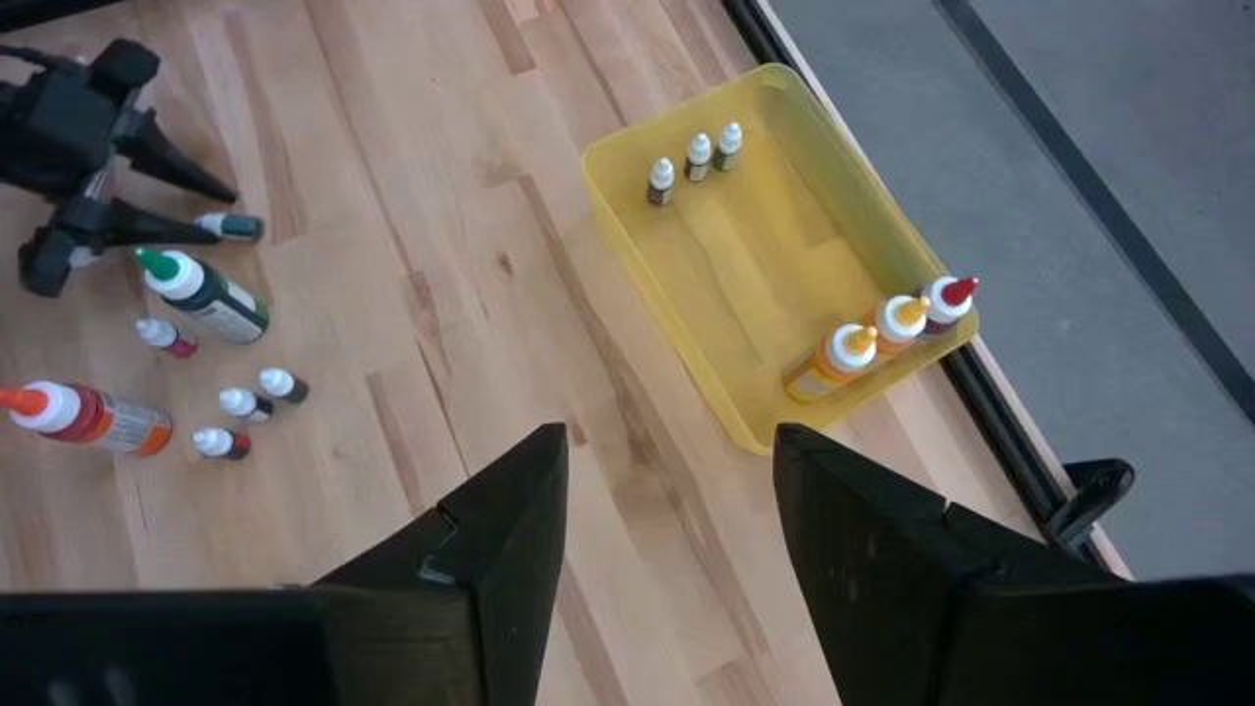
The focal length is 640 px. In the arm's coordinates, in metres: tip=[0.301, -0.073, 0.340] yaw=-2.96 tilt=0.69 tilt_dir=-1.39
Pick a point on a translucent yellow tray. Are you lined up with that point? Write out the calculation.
Translucent yellow tray: pixel (781, 244)
Where the gripper would land if lowered vertically: (639, 542)
Offset right in the image ~ 0.117 m
Offset up in the image ~ 0.231 m
Image right, in the arm's axes = (cos(yaw), sin(yaw)) = (cos(-2.96), sin(-2.96)) = (-0.984, -0.181)
Image up, in the arm's axes = (-sin(yaw), cos(yaw)) = (0.181, -0.984)
Move = offset right * image right + offset up * image up = 0.117 * (-0.984, -0.181) + 0.231 * (0.181, -0.984) = (-0.073, -0.248) m
New position = tip + move = (0.301, -0.073) + (-0.073, -0.248) = (0.228, -0.321) m
Distance to move = sqrt((-0.073)**2 + (-0.248)**2) = 0.259 m
Lined up (within 0.02 m)? 0.259 >= 0.02, so no
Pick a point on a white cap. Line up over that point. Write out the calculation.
White cap: pixel (663, 169)
Where the gripper would land if lowered vertically: (639, 542)
Offset right in the image ~ 0.020 m
Offset up in the image ~ 0.267 m
Image right, in the arm's axes = (cos(yaw), sin(yaw)) = (cos(-2.96), sin(-2.96)) = (-0.984, -0.181)
Image up, in the arm's axes = (-sin(yaw), cos(yaw)) = (0.181, -0.984)
Move = offset right * image right + offset up * image up = 0.020 * (-0.984, -0.181) + 0.267 * (0.181, -0.984) = (0.029, -0.266) m
New position = tip + move = (0.301, -0.073) + (0.029, -0.266) = (0.330, -0.339) m
Distance to move = sqrt(0.029**2 + (-0.266)**2) = 0.268 m
Lined up to begin with (within 0.02 m)? 0.268 >= 0.02, so no
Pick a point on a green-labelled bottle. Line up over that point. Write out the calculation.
Green-labelled bottle: pixel (193, 287)
Where the gripper would land if lowered vertically: (639, 542)
Offset right in the image ~ -0.277 m
Offset up in the image ~ 0.146 m
Image right, in the arm's axes = (cos(yaw), sin(yaw)) = (cos(-2.96), sin(-2.96)) = (-0.984, -0.181)
Image up, in the arm's axes = (-sin(yaw), cos(yaw)) = (0.181, -0.984)
Move = offset right * image right + offset up * image up = -0.277 * (-0.984, -0.181) + 0.146 * (0.181, -0.984) = (0.299, -0.094) m
New position = tip + move = (0.301, -0.073) + (0.299, -0.094) = (0.600, -0.167) m
Distance to move = sqrt(0.299**2 + (-0.094)**2) = 0.313 m
Lined up to begin with (within 0.02 m)? 0.313 >= 0.02, so no
